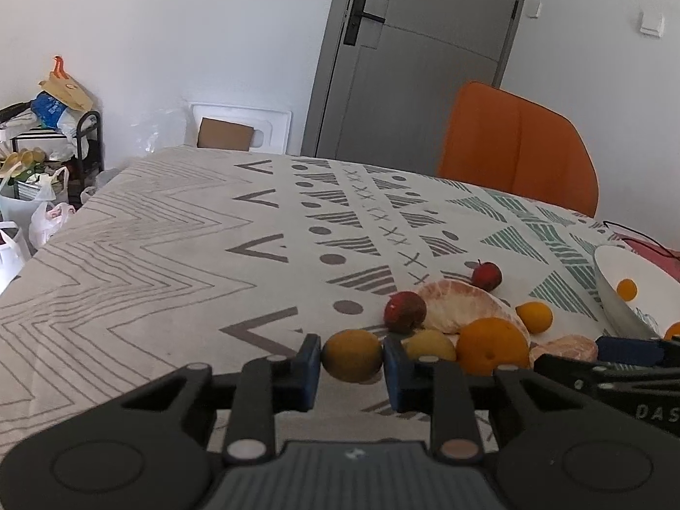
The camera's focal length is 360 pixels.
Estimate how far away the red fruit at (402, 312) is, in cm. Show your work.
Physical size: about 2.5 cm
Edges: (384, 312), (426, 312)
Size in pixels = 426 - 384 = 42 px
Depth = focal length * physical size / size in pixels = 360 * 2.5 / 42 = 21.4 cm
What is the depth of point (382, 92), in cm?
150.2
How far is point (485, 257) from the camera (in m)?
0.317
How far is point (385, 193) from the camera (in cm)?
39.2
